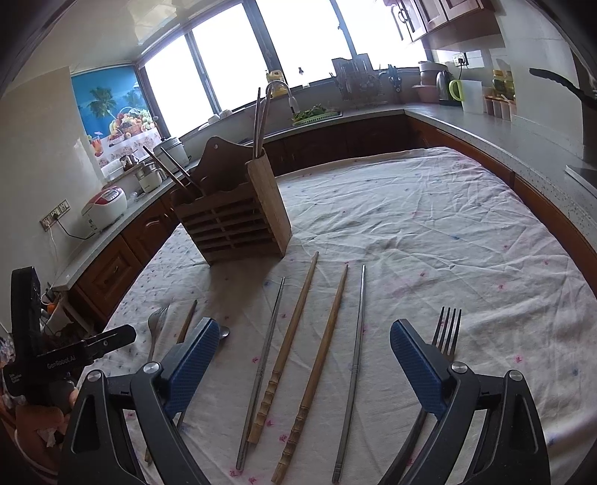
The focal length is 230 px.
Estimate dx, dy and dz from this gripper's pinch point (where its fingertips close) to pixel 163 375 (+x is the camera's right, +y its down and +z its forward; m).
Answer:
(-0.053, 0.008, -0.064)

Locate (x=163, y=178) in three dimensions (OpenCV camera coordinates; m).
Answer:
(-1.022, -0.569, 1.393)

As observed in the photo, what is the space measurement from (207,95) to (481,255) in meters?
2.369

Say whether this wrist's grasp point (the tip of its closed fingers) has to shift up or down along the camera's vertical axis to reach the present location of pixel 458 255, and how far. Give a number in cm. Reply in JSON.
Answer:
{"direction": "up", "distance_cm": 3.7}

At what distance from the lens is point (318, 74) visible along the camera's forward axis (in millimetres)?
1419

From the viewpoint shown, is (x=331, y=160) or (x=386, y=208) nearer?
(x=386, y=208)

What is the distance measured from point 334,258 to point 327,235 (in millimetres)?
55

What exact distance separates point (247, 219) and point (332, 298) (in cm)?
14.9

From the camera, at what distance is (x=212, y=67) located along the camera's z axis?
4.836 ft

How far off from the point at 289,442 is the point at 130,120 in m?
2.523

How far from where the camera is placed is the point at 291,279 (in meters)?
0.280

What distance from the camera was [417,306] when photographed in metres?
0.197

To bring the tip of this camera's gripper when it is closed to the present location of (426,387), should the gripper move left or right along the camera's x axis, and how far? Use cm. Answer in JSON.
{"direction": "right", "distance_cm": 4.6}

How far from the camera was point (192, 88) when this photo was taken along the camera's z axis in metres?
1.597

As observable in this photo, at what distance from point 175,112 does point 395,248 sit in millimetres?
2549

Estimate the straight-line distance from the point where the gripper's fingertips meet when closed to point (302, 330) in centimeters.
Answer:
9.7

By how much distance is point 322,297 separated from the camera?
245 millimetres

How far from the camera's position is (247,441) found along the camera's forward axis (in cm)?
13.9

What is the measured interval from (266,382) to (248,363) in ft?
0.102

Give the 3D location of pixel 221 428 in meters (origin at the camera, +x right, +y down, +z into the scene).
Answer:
(-0.072, 0.153, 0.152)

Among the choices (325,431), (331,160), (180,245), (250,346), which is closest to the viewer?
(325,431)

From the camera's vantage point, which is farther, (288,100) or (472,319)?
(288,100)

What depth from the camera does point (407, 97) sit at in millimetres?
1194

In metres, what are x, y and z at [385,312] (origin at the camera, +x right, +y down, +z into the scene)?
(0.079, 0.053, 0.206)

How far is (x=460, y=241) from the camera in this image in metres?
0.238

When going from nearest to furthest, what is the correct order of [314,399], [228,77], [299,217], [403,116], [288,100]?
1. [314,399]
2. [299,217]
3. [403,116]
4. [288,100]
5. [228,77]

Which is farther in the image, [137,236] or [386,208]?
[137,236]
